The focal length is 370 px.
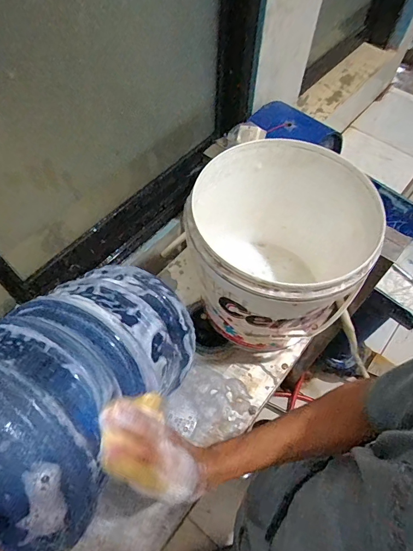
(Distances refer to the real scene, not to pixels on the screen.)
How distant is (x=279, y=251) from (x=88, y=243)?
1.472 ft

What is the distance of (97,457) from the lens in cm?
38.3

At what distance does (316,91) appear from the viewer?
1.509 metres

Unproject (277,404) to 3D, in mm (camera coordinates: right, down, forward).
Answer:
(268, 488, 1384)

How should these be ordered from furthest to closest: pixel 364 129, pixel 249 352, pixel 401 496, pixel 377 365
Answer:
pixel 364 129, pixel 377 365, pixel 249 352, pixel 401 496

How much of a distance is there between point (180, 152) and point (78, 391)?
81.2cm

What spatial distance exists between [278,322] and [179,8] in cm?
63.4

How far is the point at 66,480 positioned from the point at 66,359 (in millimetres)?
116

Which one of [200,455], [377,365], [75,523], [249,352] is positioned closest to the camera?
[75,523]

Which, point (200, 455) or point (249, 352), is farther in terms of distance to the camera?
point (249, 352)

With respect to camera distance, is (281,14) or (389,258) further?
(281,14)

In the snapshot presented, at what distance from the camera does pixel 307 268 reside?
857 millimetres

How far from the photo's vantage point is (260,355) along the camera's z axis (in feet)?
2.538

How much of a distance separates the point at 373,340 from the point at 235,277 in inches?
45.39

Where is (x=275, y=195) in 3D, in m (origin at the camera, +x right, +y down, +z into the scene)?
(0.143, -0.165, 0.761)

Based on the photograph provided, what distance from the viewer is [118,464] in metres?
0.389

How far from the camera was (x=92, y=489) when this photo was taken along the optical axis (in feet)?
1.196

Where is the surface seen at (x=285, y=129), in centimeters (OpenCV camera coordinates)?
(19.3, -35.6, 89.2)

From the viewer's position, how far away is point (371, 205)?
0.614 metres

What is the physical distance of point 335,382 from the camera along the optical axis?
4.764ft

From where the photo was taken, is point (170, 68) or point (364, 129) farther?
point (364, 129)

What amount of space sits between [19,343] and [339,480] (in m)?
0.368

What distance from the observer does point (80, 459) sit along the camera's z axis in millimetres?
353
